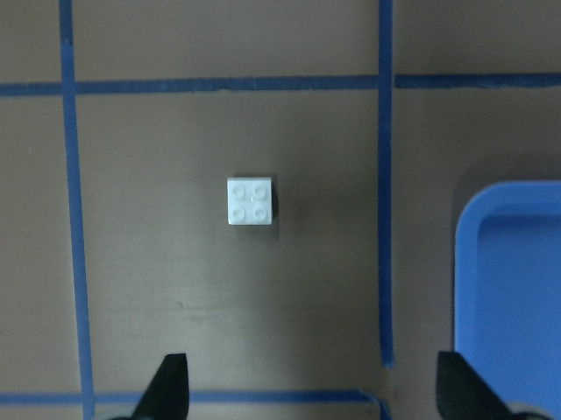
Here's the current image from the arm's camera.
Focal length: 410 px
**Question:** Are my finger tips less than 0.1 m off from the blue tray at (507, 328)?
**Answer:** No.

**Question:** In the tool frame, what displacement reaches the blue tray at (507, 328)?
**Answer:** 0.160 m right, then 0.050 m down, then 0.150 m forward.

